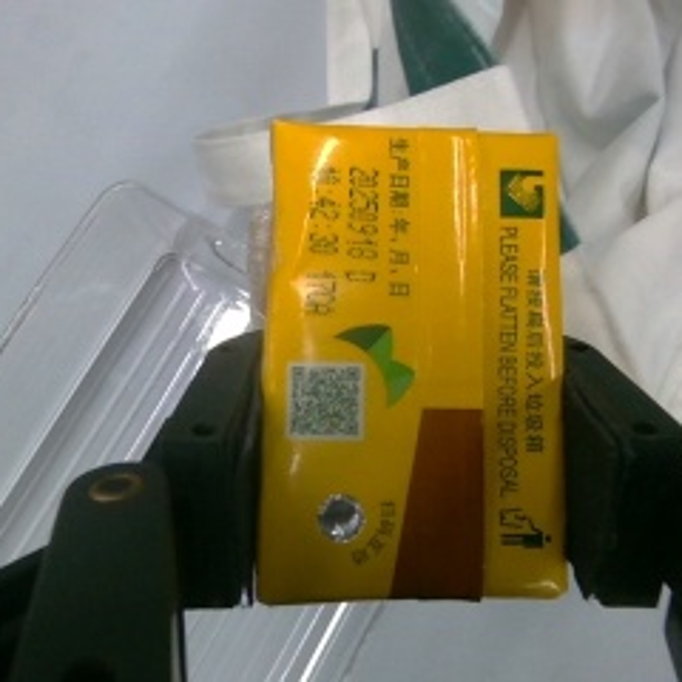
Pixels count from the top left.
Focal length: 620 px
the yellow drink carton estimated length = 6.4cm.
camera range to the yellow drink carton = 8.4cm.
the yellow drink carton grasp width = 4.1cm.
